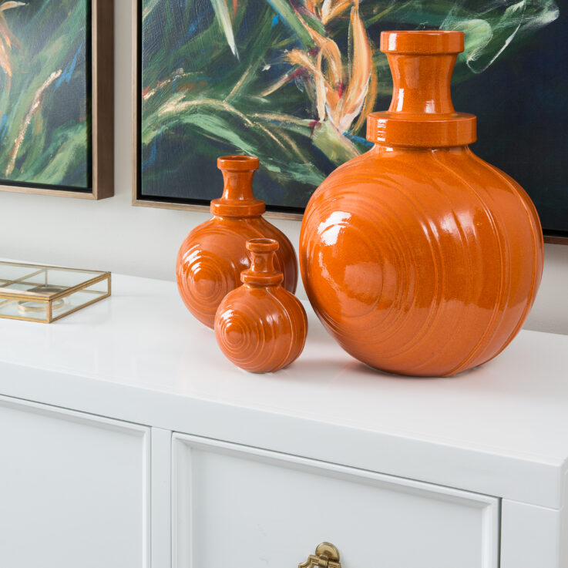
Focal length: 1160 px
The camera depth at the cabinet drawer near (318, 512) is 4.5 feet.
A straight line from the vase lip near (422, 42) to the vase neck near (421, 92) would be 0.2 feet long.
The z-distance from the camera to the vase neck near (421, 92) is 4.7 feet.
Measured from the camera, the orange ceramic vase near (420, 232) is 4.5 feet away.
